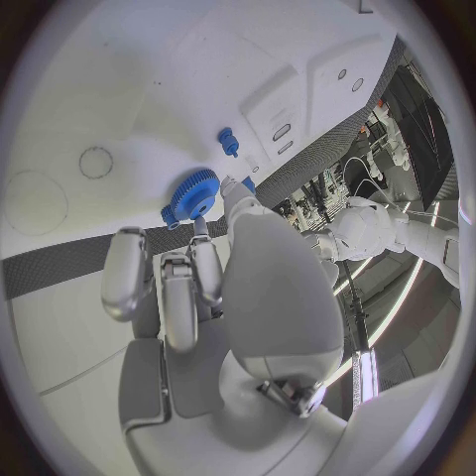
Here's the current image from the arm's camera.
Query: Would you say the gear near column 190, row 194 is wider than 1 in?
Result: Yes.
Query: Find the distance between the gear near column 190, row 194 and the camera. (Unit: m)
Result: Approximately 0.136 m.
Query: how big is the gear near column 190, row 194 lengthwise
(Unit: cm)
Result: 6.1 cm.
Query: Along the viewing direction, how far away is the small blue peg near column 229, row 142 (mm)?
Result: Around 104 mm.
